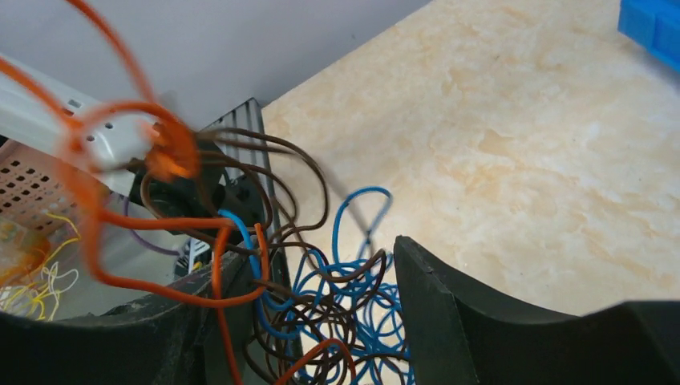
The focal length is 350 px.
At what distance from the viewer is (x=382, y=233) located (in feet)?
1.109

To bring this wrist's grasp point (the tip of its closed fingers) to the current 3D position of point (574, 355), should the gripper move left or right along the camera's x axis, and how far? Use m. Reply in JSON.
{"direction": "right", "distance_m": 0.034}

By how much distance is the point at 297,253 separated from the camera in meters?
0.374

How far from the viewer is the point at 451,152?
0.355 meters

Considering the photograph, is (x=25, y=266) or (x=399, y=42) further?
(x=25, y=266)

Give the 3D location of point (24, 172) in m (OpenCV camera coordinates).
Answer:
(-0.537, -0.039, 0.582)

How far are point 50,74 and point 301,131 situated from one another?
409 mm

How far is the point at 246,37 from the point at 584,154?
20.09 inches

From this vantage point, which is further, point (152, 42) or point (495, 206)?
point (152, 42)

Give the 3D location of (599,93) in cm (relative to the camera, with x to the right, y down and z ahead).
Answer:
(23.8, -9.3, 31.4)

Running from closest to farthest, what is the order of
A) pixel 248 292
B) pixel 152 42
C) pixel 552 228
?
1. pixel 248 292
2. pixel 552 228
3. pixel 152 42

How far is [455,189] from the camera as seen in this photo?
0.327 meters

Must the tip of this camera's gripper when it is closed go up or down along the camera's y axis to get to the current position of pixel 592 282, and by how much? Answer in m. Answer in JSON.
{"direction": "down", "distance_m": 0.039}

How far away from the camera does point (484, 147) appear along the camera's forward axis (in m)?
0.339

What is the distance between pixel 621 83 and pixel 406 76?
0.765 feet

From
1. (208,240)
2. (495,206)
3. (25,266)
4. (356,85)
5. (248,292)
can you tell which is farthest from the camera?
(25,266)

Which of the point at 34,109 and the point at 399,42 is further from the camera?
the point at 399,42

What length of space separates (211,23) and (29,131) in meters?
0.348

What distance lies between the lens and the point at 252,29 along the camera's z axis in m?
0.564

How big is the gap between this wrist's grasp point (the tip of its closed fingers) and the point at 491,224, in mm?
193

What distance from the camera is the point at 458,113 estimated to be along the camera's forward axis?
0.382 metres

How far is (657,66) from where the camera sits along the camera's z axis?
0.303m

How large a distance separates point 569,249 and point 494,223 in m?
0.057

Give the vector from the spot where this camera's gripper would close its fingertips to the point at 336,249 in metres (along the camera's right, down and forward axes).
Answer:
(0.000, 0.034, 0.198)

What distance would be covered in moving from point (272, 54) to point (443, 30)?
0.286m

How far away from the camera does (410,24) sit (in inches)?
21.20

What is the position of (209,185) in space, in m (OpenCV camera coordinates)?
(-0.135, -0.010, 0.357)
